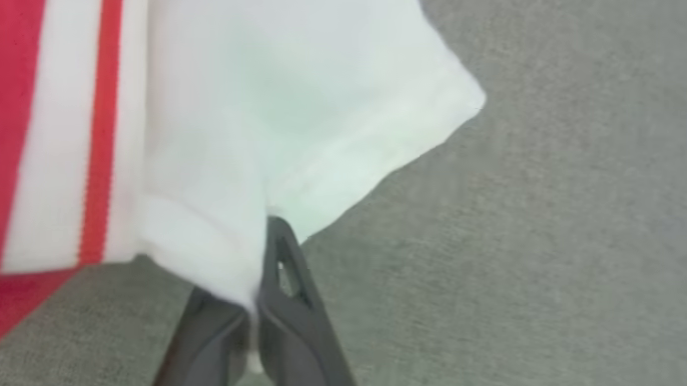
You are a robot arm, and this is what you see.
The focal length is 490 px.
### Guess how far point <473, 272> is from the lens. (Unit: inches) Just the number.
6.8

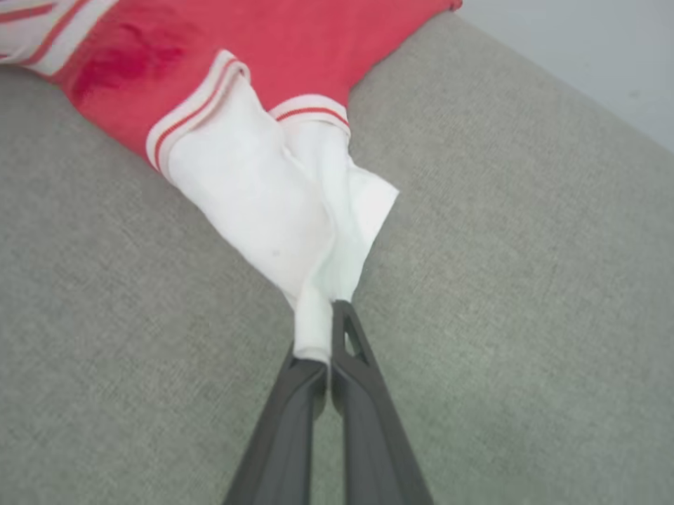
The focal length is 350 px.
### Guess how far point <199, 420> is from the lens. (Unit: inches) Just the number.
5.6

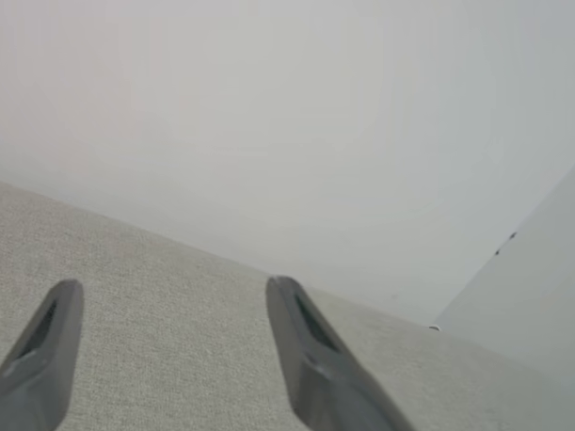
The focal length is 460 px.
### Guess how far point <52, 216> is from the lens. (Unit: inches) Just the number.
14.3

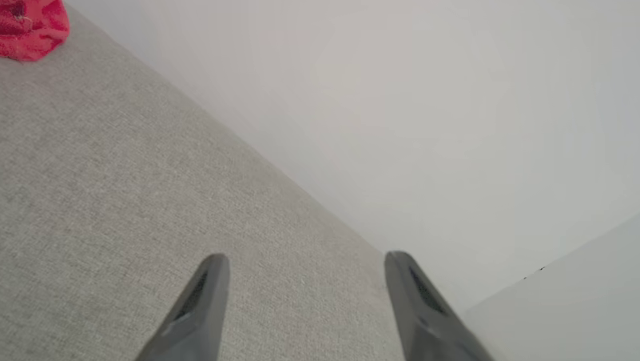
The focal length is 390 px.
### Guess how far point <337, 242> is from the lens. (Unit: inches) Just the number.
15.3

